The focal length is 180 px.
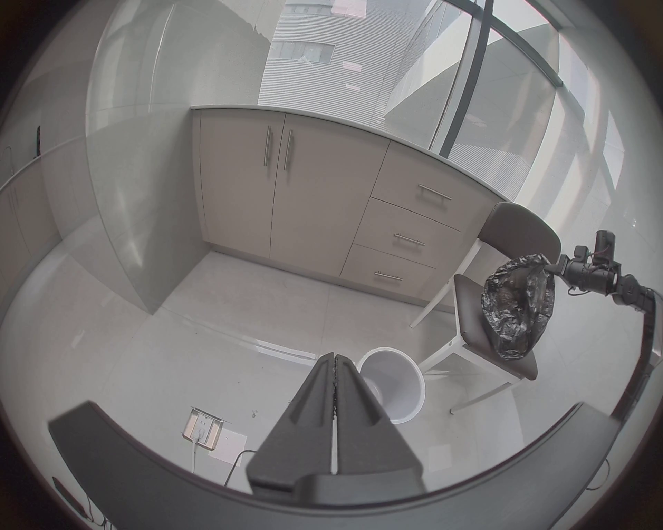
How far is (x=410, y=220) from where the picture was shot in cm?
69.0

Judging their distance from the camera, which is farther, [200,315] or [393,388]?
[200,315]

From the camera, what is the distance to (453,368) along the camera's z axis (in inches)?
30.44

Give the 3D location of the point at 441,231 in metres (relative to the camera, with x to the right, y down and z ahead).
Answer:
(0.478, -0.149, 0.698)

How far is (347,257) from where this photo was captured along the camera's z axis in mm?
844

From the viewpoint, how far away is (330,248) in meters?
0.822

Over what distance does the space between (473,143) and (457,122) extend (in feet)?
0.580

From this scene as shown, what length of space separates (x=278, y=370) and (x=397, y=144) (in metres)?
0.930

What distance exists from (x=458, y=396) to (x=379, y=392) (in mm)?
473

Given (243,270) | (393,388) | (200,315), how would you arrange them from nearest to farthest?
(393,388) < (200,315) < (243,270)

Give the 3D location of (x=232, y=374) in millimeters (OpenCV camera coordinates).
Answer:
(-362, 402, 544)

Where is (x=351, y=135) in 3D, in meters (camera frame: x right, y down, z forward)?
(0.067, -0.442, 0.522)

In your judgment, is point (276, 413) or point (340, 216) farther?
point (340, 216)

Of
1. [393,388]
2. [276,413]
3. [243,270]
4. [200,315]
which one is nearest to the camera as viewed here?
[276,413]

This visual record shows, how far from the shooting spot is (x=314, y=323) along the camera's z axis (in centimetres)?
81.6

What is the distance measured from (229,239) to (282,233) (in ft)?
1.006

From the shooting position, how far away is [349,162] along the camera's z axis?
582mm

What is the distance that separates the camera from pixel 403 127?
0.854 m

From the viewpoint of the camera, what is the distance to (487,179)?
2.869ft

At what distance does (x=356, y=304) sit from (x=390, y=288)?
0.662 feet

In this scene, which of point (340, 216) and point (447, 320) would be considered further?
point (447, 320)

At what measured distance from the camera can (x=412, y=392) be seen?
46.5 cm

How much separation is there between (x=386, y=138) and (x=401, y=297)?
0.867m
